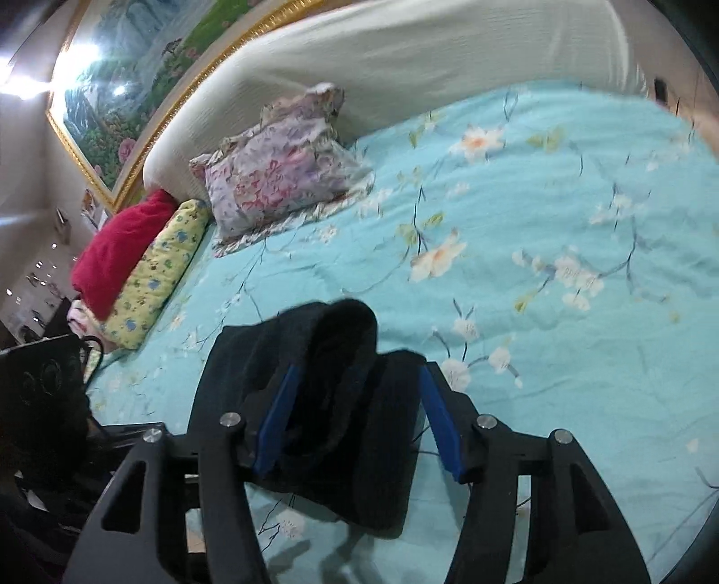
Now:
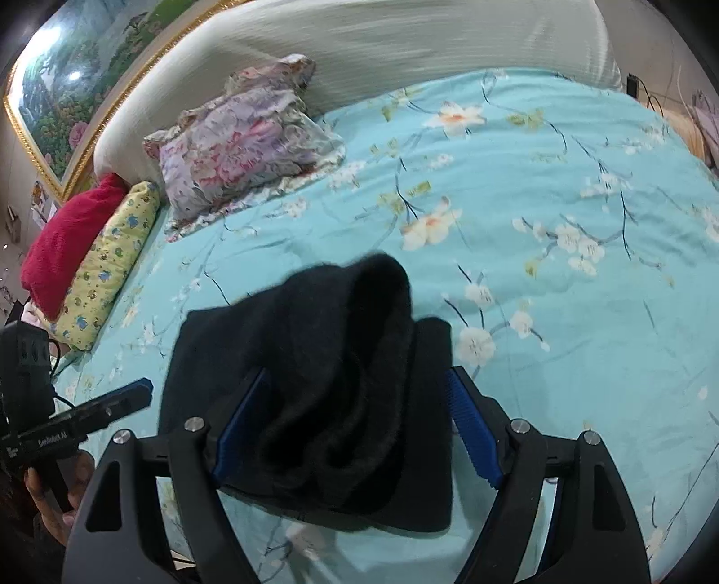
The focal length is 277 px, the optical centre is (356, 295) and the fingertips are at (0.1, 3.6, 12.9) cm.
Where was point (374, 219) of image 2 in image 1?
[390, 249]
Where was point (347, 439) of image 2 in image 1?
[302, 438]
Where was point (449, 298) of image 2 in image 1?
[437, 331]
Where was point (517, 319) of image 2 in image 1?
[497, 355]
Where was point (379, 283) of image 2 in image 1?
[349, 322]
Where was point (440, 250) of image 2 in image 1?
[441, 283]
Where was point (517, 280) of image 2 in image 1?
[506, 315]
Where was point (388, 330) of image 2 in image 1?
[355, 360]
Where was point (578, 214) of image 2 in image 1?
[584, 243]
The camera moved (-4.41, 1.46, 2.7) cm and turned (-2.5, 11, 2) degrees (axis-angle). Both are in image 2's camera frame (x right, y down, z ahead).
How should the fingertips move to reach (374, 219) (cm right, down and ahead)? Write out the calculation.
Match in image 1: (390, 249)
Lens distortion: small
With the camera's turn undone = (390, 249) rotated by (2.5, -11, -2) degrees = (335, 236)
Disparity in x = 335 - 374 = -39 px
Pixels from centre = 335 - 356 = -21 px
Depth = (focal length * move right - pixels from centre * move ahead) / disparity = (277 * (-4.41) - (-21) * 2.7) / (-39) = (-1221.57 - (-56.7)) / (-39) = -1164.87 / (-39) = 29.9 cm
Right of the camera ≈ 1.9 cm
Down from the camera ≈ -8.5 cm
From the fingertips = (right, down, depth) - fingertips = (1.9, -8.5, 29.9) - (0.1, 3.6, 12.9) = (1.8, -12.1, 17.0) cm
Between the fingers? no
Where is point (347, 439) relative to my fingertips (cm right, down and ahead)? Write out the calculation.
Match in image 1: (302, 438)
Lens distortion: noticeable, but triangulation still works here
With the camera's turn undone = (302, 438) rotated by (2.5, -11, -2) degrees = (251, 433)
Disparity in x = 251 - 347 = -96 px
Pixels from centre = 251 - 356 = -105 px
Depth = (focal length * move right - pixels from centre * move ahead) / disparity = (277 * (-4.41) - (-105) * 2.7) / (-96) = (-1221.57 - (-283.5)) / (-96) = -938.07 / (-96) = 9.8 cm
Right of the camera ≈ -0.4 cm
Down from the camera ≈ 5.6 cm
From the fingertips = (right, down, depth) - fingertips = (-0.4, 5.6, 9.8) - (0.1, 3.6, 12.9) = (-0.5, 2.0, -3.1) cm
Between the fingers? maybe
